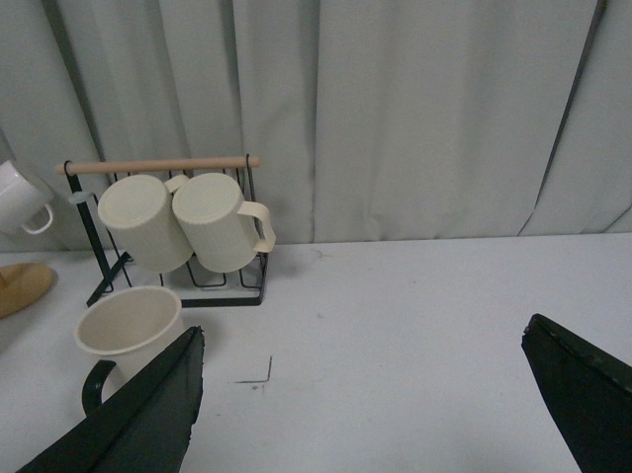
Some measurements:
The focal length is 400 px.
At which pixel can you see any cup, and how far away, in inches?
<127, 324>, 16.2 inches
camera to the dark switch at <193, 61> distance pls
There isn't a dark switch in this view.
